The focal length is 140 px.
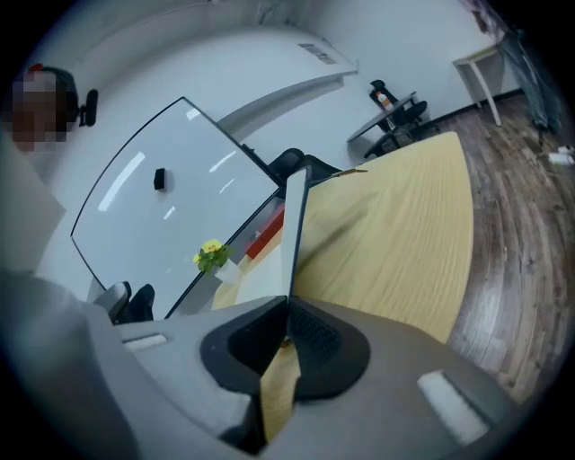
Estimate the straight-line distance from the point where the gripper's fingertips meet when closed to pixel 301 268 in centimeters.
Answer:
10.4

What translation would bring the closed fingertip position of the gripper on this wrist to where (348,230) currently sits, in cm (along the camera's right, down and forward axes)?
(9.5, -5.1, 7.9)

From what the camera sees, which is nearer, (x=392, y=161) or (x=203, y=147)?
(x=392, y=161)

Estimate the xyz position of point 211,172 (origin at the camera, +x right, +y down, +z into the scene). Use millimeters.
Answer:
(-386, -290, 619)

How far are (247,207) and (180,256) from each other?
0.427 meters

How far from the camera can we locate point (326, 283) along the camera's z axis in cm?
14.6

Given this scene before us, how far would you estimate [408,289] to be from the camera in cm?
7.7

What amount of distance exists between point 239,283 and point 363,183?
1.341 ft

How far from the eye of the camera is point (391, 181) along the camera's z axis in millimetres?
178

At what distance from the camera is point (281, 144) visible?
41.56 inches

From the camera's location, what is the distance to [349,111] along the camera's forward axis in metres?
1.315

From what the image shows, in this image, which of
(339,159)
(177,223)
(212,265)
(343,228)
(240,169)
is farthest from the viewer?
(339,159)

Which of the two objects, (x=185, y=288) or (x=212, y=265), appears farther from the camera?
(x=185, y=288)

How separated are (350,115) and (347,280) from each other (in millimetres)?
2046

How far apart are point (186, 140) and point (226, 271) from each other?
73.3 centimetres

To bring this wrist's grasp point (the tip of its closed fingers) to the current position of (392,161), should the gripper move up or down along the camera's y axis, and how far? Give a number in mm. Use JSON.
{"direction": "up", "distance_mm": 186}

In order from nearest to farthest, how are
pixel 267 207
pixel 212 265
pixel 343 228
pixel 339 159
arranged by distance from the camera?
pixel 343 228, pixel 212 265, pixel 267 207, pixel 339 159

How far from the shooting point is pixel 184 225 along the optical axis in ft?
1.894

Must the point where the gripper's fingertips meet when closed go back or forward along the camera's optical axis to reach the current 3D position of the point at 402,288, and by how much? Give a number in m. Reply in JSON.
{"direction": "back", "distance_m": 0.026}

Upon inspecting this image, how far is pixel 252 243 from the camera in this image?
1.513 feet

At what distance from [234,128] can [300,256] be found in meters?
1.197

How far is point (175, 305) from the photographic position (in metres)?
0.540

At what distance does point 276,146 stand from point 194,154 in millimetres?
675

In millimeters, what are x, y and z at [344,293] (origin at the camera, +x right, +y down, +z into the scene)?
(56, 62, 119)

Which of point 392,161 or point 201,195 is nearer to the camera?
point 392,161

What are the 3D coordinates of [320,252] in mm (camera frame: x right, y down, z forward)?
(51, 34, 200)

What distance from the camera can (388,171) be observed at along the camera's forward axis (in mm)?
200
